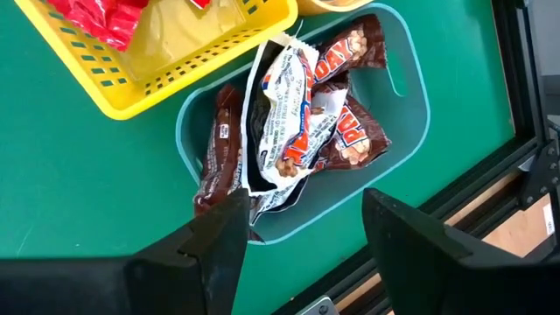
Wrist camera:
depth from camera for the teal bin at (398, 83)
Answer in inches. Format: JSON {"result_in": 8}
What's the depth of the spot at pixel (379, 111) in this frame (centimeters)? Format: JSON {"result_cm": 22}
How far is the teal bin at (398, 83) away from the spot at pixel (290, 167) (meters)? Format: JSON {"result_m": 0.11}
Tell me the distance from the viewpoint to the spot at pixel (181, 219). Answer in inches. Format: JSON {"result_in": 9}
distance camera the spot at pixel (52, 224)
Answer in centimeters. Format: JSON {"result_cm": 19}
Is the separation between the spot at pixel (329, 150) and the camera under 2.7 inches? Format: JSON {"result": false}
